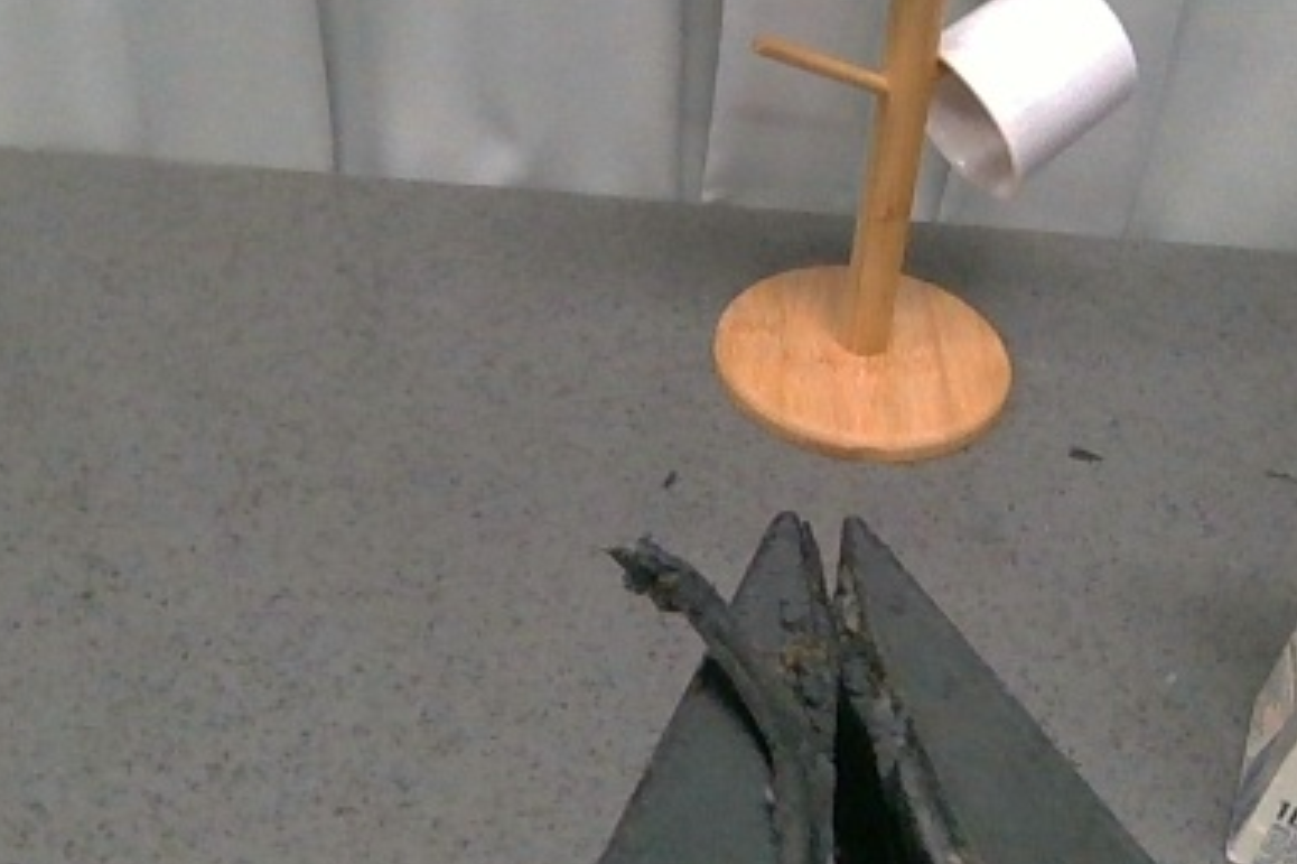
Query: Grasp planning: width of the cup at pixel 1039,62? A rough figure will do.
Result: 6 centimetres
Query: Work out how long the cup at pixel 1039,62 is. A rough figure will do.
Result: 9 centimetres
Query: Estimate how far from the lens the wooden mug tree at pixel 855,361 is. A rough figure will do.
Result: 58 centimetres
